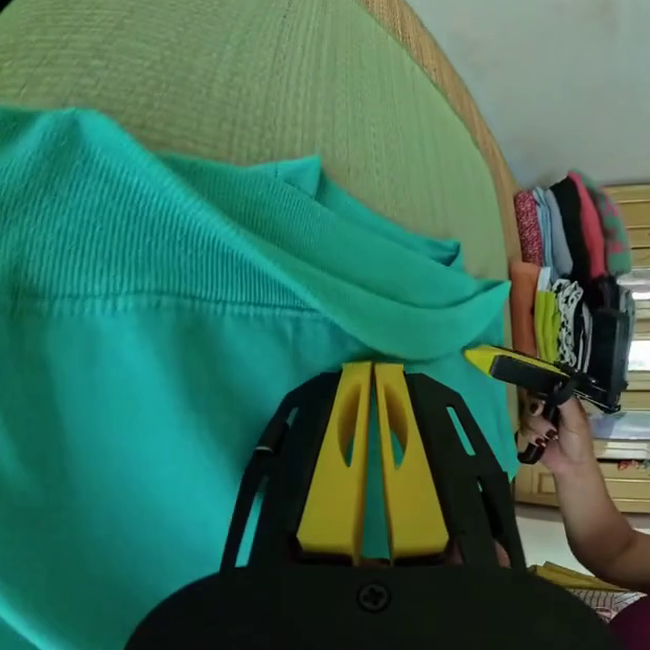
As for point (394, 202) and point (529, 476), the farther away is point (529, 476).
As for point (134, 332) and point (502, 175), the farther away is point (502, 175).
As for point (533, 208) and point (355, 151), the farther away is point (533, 208).
The distance between the lens and point (588, 186) is 43.9 inches.
